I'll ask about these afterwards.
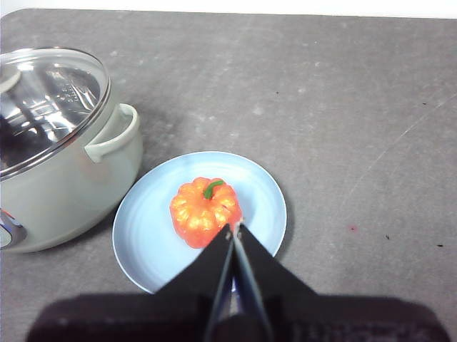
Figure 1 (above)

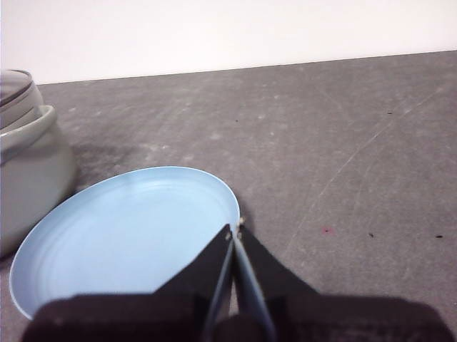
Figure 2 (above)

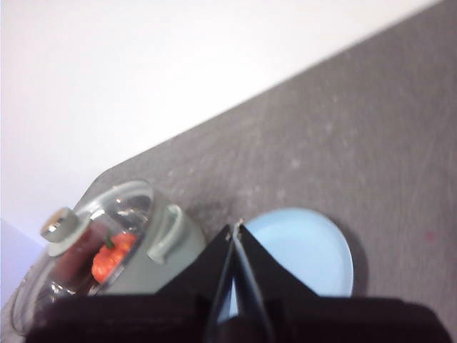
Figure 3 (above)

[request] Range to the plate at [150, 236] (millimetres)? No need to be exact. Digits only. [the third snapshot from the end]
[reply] 380
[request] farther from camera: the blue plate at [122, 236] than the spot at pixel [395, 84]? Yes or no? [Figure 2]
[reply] No.
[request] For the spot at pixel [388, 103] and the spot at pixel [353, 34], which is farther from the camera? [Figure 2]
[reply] spot at pixel [353, 34]
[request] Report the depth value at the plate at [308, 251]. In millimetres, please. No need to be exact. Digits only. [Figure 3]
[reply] 393
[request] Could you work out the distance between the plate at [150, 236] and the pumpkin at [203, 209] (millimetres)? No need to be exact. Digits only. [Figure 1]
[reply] 90
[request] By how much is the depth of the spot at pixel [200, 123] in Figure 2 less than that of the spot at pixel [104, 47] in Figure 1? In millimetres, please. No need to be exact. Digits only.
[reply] 173
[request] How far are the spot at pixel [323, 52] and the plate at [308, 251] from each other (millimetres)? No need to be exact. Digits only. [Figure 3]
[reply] 518
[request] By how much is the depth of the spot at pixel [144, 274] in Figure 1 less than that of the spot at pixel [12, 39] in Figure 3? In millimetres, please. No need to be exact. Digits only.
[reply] 495
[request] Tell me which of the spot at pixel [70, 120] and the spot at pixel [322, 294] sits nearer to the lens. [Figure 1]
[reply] spot at pixel [322, 294]
